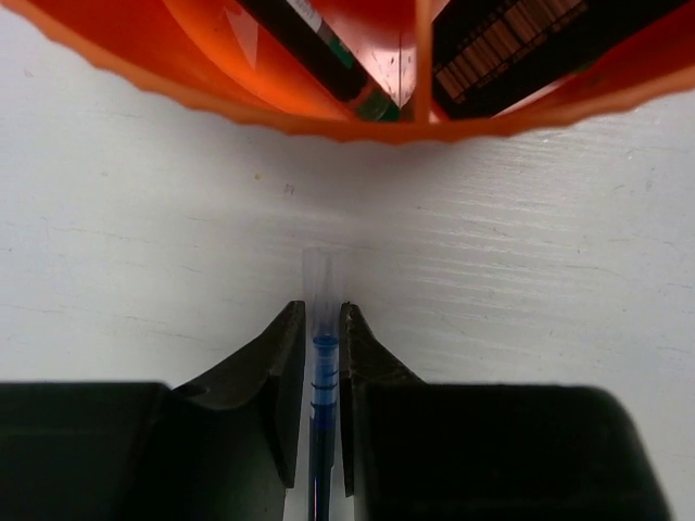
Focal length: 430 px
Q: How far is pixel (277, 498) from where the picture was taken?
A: 3.4 inches
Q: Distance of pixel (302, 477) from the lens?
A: 6.7 inches
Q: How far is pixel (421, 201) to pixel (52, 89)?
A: 5.2 inches
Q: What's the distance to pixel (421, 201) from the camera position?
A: 5.5 inches
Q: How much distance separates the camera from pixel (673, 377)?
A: 5.6 inches
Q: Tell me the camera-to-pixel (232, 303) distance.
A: 6.2 inches
